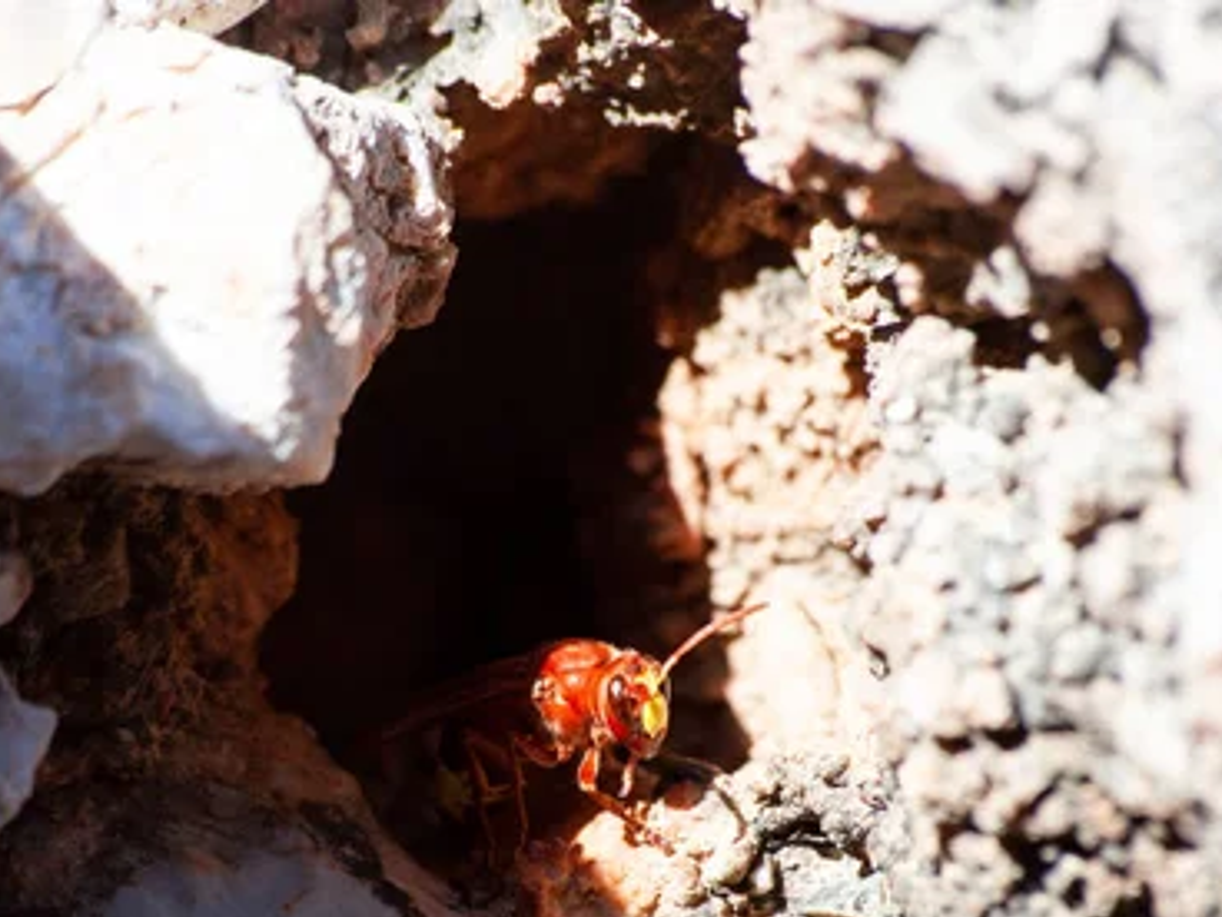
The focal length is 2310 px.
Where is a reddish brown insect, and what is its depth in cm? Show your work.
Location: (559, 715)
Endpoints: (386, 739), (765, 606)
Span in pixels = sqrt((765 - 386)**2 + (739 - 606)**2) = 402 px
True span ~ 3.5 cm
Distance = focal length * true span / span in pixels = 2310 * 3.5 / 402 = 20.1 cm
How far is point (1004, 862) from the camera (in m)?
0.139
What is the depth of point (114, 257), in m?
0.139
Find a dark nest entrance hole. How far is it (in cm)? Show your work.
Location: (499, 483)
Endpoints: (360, 762), (659, 171)
Span in pixels = sqrt((659 - 360)**2 + (762 - 171)**2) = 662 px
True span ~ 6.1 cm
Distance = focal length * true span / span in pixels = 2310 * 6.1 / 662 = 21.3 cm
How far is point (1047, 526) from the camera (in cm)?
13.6
